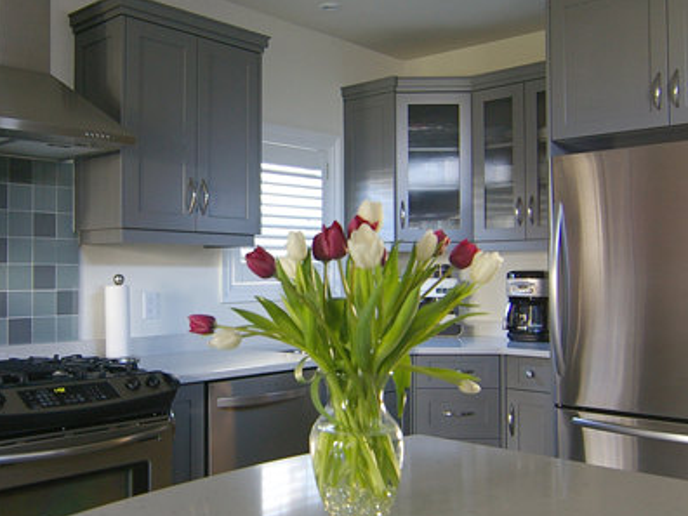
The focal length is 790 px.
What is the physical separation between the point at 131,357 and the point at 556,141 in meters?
2.05

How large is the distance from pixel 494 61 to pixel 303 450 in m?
2.62

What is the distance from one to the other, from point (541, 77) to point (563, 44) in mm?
599

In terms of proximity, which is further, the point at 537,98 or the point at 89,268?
the point at 537,98

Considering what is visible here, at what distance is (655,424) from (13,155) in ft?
8.63

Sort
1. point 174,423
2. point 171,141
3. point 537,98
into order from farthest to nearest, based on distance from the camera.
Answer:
point 537,98
point 171,141
point 174,423

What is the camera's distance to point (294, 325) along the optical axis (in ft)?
3.99

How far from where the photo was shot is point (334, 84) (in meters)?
4.54

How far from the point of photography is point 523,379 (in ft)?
12.4

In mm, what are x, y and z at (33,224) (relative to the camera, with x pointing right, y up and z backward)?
(-1218, 129, -2969)

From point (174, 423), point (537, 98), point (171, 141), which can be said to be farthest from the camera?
point (537, 98)

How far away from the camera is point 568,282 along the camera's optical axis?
335cm

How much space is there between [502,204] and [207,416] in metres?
2.11

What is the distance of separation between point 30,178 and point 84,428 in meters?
1.11

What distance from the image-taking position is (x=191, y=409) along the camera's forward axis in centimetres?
282

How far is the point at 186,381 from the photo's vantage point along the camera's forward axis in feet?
9.10

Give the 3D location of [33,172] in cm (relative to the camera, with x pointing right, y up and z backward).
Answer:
(-122, 34, -298)

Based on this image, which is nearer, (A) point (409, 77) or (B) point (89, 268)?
(B) point (89, 268)

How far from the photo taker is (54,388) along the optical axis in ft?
7.60

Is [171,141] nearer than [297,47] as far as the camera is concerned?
Yes

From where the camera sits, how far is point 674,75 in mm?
3286

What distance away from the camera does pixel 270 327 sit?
1.21 meters

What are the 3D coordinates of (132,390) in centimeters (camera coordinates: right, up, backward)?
(-69, -43, -251)
